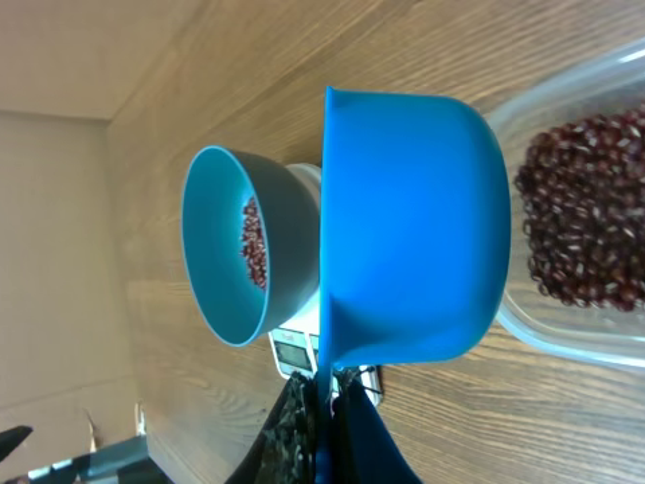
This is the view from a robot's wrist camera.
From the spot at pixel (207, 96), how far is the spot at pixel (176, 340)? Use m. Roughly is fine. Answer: 0.44 metres.
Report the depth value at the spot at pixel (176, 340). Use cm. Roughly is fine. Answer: 80 centimetres.
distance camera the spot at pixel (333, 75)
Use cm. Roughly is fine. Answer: 38 centimetres.
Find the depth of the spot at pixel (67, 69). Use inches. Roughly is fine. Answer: 28 inches.
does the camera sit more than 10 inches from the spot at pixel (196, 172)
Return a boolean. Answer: True
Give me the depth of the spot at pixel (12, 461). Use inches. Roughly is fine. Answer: 37 inches.
